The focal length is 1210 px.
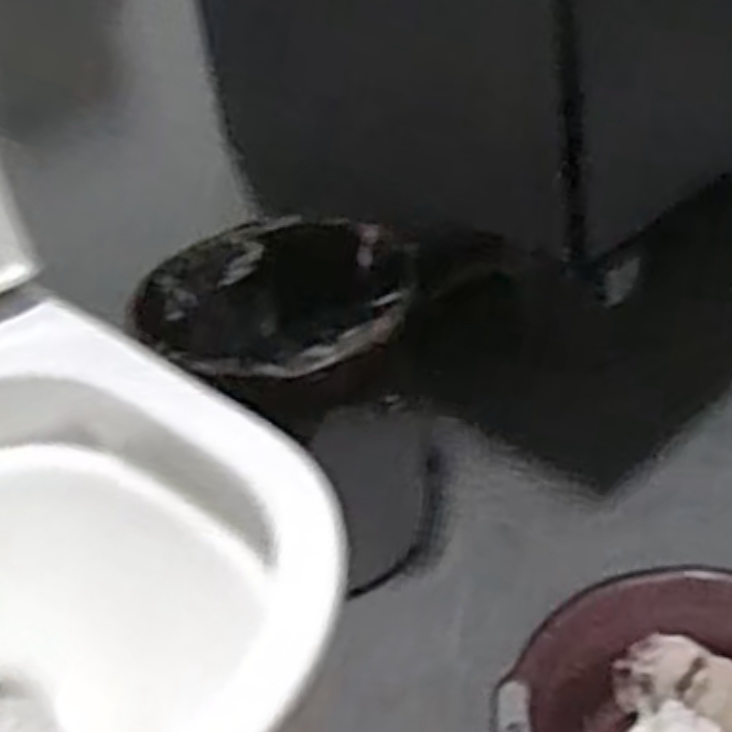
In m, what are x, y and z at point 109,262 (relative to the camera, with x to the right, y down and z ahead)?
(-0.249, -0.103, 1.225)

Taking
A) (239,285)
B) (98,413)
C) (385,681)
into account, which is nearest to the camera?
(98,413)

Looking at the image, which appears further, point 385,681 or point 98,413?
point 385,681

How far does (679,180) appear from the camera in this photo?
1.185 meters

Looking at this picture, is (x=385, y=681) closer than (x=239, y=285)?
Yes

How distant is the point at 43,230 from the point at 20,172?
0.063 m

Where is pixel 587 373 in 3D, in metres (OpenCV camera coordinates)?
(0.226, 0.008, 1.222)

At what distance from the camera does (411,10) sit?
1.242 metres

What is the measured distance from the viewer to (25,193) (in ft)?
3.719

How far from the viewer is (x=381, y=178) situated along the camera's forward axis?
1320 mm

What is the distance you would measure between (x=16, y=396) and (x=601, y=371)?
594 mm

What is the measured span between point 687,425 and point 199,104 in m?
0.606

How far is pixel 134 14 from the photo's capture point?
1.158 metres

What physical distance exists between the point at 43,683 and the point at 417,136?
2.231ft

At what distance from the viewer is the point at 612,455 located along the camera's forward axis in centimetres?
123.0

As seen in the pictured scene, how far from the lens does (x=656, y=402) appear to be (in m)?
1.237

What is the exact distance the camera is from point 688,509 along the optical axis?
1196 mm

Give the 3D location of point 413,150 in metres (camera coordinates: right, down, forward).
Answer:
(0.052, -0.234, 1.301)

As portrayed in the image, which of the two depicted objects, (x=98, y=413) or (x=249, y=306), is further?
(x=249, y=306)

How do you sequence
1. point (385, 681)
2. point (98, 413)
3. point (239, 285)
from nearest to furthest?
point (98, 413) → point (385, 681) → point (239, 285)

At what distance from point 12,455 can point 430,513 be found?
448mm

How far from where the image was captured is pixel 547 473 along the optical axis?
1.231 m

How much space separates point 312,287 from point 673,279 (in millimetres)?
367
